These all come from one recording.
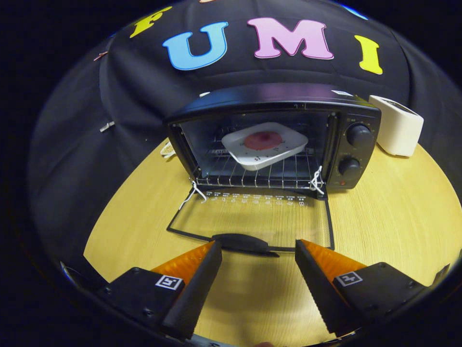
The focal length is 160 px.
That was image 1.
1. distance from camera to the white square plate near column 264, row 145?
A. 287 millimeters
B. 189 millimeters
A
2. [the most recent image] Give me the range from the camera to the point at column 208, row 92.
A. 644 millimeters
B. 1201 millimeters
A
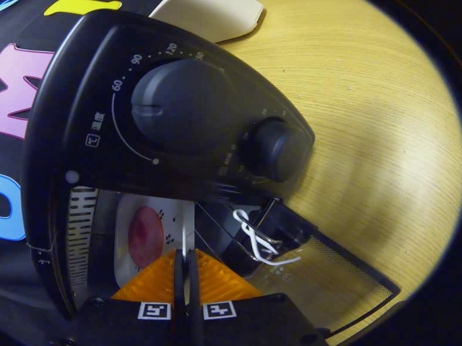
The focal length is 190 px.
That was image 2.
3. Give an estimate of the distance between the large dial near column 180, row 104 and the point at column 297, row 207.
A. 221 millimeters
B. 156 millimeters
B
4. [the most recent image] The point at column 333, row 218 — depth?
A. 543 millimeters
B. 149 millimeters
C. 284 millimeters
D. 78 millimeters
B
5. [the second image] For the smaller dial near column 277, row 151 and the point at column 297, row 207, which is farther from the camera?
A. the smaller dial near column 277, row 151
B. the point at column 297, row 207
B
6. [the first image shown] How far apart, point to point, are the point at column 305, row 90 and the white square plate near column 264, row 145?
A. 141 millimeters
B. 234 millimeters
A
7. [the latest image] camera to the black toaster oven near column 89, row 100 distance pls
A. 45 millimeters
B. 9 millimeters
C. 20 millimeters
A
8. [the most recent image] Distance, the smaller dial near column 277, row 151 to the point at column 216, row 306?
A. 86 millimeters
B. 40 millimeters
A
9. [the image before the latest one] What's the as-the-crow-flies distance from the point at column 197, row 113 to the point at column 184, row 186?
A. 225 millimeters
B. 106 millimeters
A
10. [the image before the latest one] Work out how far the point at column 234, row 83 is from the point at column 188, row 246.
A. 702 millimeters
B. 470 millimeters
A
